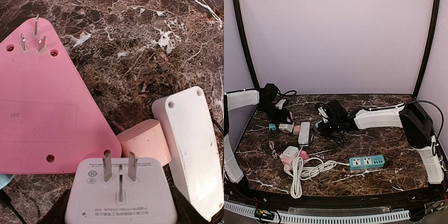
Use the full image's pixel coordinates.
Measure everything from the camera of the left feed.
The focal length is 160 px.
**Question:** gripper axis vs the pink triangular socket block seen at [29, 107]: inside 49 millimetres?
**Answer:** No.

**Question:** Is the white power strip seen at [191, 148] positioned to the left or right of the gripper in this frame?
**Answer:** Right.

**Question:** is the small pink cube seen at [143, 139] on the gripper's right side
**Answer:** Yes.

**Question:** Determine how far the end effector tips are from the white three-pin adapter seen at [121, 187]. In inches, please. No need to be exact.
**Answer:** 1 inch.

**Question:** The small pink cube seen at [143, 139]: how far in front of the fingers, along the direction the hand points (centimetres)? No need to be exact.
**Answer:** 5 centimetres.

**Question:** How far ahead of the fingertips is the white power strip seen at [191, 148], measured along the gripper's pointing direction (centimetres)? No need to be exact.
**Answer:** 5 centimetres.

